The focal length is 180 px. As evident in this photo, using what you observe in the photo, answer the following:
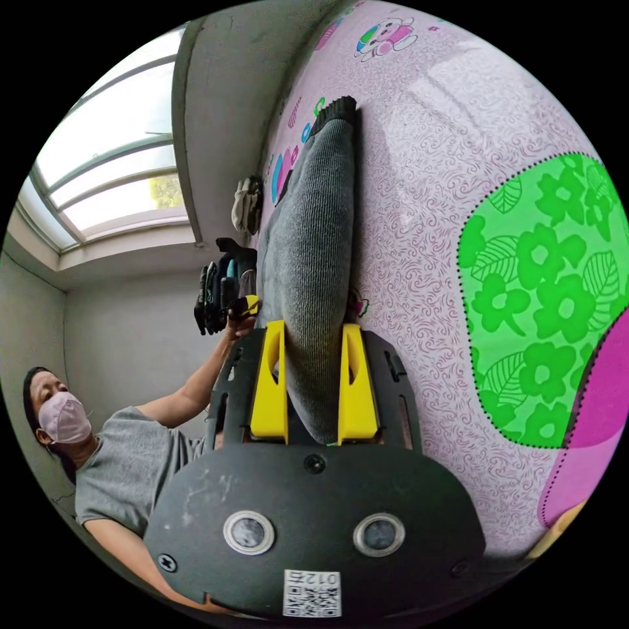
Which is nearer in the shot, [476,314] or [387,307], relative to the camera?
[476,314]

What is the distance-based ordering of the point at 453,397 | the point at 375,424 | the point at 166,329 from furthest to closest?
the point at 166,329 > the point at 453,397 > the point at 375,424

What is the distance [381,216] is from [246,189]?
0.778 meters

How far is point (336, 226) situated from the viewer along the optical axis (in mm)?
127

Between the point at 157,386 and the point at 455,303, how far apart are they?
8.956ft

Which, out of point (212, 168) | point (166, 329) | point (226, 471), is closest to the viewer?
point (226, 471)

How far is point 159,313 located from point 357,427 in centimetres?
268.5

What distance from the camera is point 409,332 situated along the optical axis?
12.1 centimetres

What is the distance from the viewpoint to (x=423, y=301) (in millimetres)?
108

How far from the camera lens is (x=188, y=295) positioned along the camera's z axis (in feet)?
6.710

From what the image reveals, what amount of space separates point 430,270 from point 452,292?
0.068 ft

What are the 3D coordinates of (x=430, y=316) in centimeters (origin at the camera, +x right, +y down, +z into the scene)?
(7.5, -0.3, 10.4)

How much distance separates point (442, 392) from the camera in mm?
95

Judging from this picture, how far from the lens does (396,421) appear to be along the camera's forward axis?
0.203 ft

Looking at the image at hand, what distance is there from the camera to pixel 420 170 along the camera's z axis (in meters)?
0.087

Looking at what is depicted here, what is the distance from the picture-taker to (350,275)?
0.180 m

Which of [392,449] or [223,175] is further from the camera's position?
[223,175]

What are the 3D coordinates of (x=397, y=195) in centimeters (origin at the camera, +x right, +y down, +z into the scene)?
(6.4, -9.4, 11.2)

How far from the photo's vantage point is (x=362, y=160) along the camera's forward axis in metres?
0.135

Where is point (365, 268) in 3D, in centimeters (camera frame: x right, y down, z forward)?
(4.8, -4.7, 15.8)

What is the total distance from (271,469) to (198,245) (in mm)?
1900

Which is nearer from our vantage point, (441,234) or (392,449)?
(392,449)

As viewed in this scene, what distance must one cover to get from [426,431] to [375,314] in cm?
10.2
